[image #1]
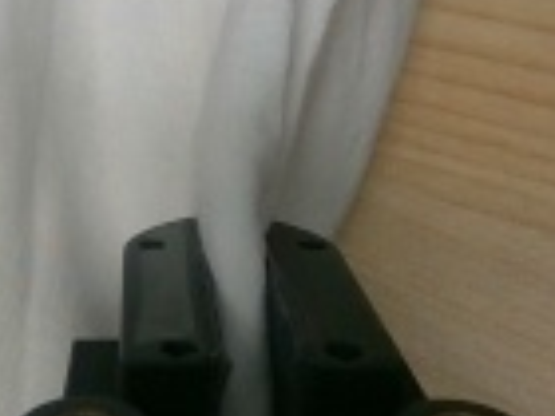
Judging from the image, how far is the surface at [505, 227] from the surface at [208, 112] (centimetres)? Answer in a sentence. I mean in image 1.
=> I get 4.6 centimetres.
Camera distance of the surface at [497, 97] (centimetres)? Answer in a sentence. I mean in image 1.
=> The camera is 14.0 centimetres from the surface at [497, 97].
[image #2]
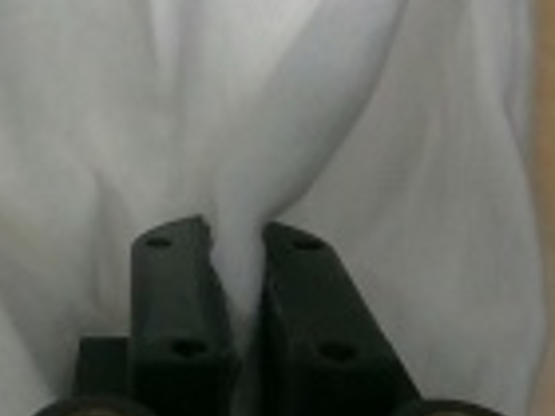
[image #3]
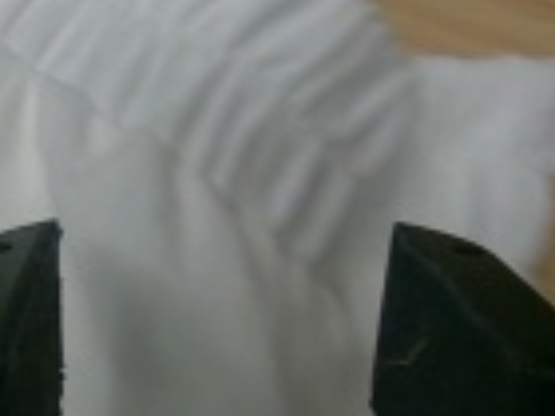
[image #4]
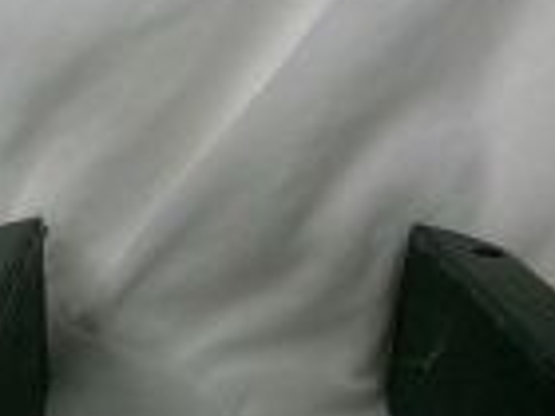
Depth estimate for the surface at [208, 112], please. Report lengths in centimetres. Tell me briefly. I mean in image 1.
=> Looks like 12.2 centimetres.
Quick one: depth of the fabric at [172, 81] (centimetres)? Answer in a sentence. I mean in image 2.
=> It's about 12.9 centimetres away.
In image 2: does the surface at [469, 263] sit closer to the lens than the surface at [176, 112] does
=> Yes.
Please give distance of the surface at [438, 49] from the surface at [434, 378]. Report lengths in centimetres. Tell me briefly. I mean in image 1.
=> Best guess: 4.9 centimetres.
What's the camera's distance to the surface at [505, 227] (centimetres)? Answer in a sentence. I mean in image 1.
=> I'd estimate 13.1 centimetres.
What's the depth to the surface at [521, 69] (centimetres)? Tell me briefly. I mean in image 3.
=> About 20.0 centimetres.
